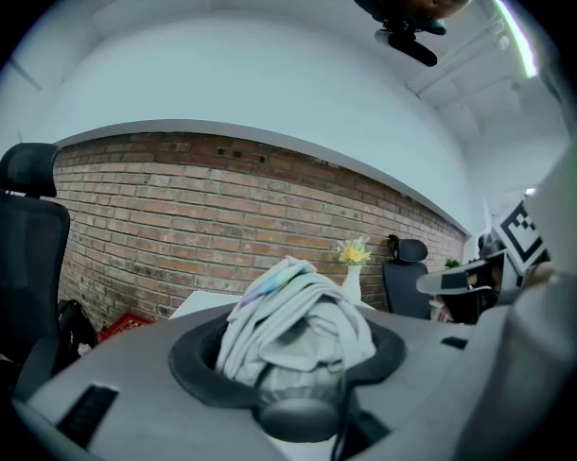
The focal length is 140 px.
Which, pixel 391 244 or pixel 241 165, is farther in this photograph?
pixel 391 244

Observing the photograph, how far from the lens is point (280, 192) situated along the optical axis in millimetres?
645

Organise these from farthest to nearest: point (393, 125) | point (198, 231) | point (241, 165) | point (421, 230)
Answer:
point (421, 230) → point (393, 125) → point (241, 165) → point (198, 231)

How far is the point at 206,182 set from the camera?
22.16 inches

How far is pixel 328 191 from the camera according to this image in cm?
71.0

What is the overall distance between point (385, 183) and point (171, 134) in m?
1.213

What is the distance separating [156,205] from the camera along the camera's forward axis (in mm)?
502

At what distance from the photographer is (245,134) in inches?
20.86

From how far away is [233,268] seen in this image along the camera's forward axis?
1.908 ft

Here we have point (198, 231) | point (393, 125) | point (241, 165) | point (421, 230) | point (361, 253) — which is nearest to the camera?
point (361, 253)

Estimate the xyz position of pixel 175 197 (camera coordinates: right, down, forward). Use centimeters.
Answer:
(-49.5, -14.4, 52.6)

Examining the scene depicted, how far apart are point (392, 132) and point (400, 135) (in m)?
0.107

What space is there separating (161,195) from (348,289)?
92.4cm

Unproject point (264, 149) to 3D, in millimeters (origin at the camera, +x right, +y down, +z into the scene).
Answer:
(-115, -389, 630)

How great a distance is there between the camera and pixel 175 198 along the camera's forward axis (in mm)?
526

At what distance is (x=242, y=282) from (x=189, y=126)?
72.1cm

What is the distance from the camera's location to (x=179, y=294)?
514 millimetres

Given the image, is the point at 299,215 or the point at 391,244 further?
the point at 391,244

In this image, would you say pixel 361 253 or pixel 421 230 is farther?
pixel 421 230

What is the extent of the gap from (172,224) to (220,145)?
422 mm

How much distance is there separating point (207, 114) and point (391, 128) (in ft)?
3.431

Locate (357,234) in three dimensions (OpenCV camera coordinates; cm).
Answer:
(38.1, 2.3, 75.0)

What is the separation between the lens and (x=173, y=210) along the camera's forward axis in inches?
20.60
